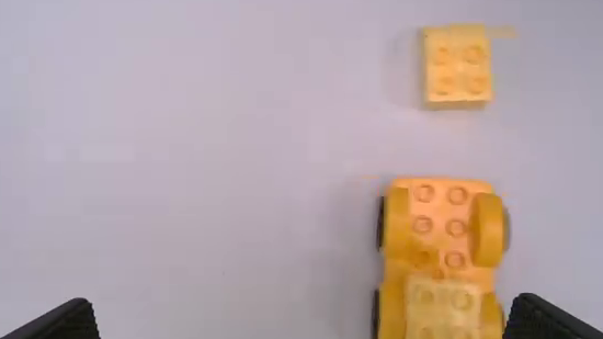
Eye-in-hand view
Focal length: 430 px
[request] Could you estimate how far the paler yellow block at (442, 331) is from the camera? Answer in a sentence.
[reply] That's 187 mm.
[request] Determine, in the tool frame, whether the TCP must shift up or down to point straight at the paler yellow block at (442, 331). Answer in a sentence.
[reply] You'd move down.
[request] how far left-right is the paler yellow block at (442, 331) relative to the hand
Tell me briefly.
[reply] About 62 mm to the right.
